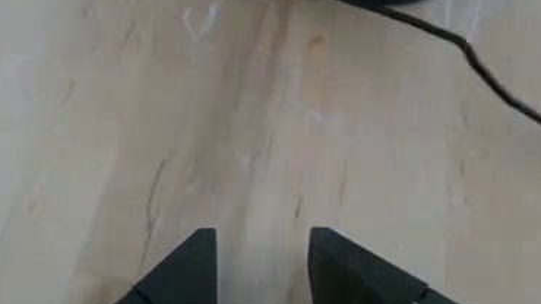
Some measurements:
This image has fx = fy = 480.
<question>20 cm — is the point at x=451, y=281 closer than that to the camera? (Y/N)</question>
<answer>Y</answer>
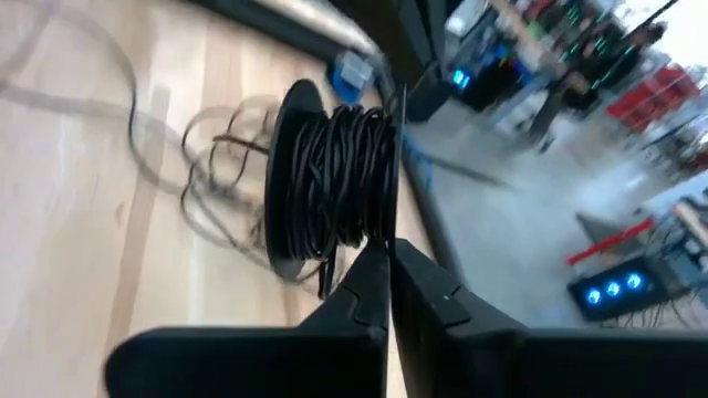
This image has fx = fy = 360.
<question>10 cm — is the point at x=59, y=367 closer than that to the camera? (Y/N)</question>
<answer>N</answer>
